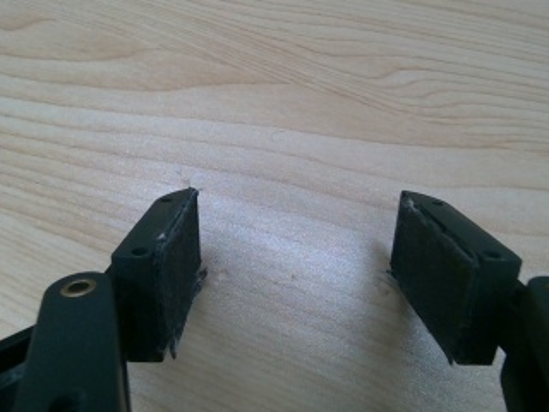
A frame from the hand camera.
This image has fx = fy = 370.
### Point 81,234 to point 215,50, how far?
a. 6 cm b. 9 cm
b

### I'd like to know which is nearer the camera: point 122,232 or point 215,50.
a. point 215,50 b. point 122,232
b

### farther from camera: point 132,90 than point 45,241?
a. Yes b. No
a

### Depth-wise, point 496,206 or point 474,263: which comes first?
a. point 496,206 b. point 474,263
b

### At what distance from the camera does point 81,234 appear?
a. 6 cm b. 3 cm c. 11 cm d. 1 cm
c

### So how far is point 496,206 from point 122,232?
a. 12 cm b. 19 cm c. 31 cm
a

